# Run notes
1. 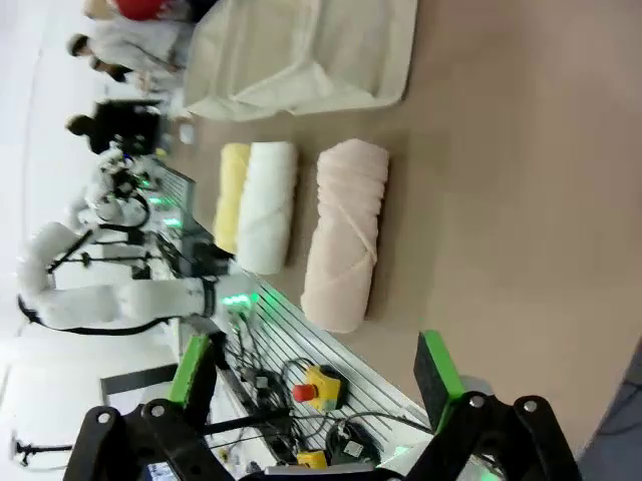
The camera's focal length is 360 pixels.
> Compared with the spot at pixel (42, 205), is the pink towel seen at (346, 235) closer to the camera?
Yep.
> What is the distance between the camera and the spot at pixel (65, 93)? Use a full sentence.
As far as I can tell, the spot at pixel (65, 93) is 3.58 metres from the camera.
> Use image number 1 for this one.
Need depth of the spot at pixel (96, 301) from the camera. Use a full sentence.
The spot at pixel (96, 301) is at a depth of 0.85 metres.
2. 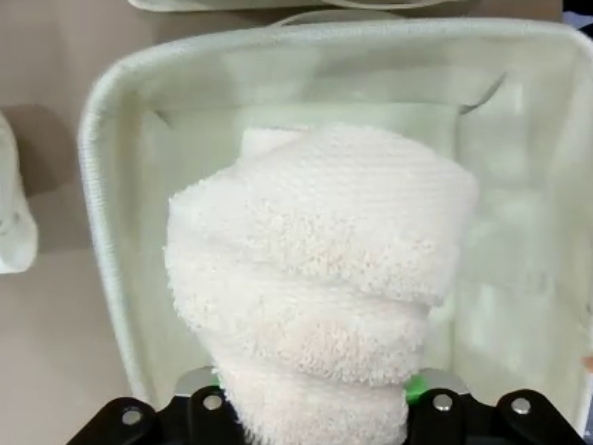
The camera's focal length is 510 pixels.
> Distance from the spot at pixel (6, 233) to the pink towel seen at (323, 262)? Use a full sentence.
The pink towel seen at (323, 262) and the spot at pixel (6, 233) are 0.19 metres apart.
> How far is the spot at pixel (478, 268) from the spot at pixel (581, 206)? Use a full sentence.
Measured point to point, the spot at pixel (478, 268) and the spot at pixel (581, 206) are 0.10 metres apart.
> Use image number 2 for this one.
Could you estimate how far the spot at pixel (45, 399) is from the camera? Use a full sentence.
The z-distance from the camera to the spot at pixel (45, 399) is 0.31 metres.
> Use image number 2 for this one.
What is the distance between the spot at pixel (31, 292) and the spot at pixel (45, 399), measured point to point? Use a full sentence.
As the crow flies, the spot at pixel (31, 292) to the spot at pixel (45, 399) is 0.08 metres.
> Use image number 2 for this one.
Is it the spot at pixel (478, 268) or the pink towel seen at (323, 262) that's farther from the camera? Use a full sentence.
Out of the spot at pixel (478, 268) and the pink towel seen at (323, 262), the one further from the camera is the spot at pixel (478, 268).
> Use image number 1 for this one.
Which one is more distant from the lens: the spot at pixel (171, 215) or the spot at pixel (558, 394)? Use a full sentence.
Between the spot at pixel (171, 215) and the spot at pixel (558, 394), the one lying at greater depth is the spot at pixel (171, 215).
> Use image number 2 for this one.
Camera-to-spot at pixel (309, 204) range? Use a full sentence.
The photo places the spot at pixel (309, 204) at a depth of 0.10 metres.
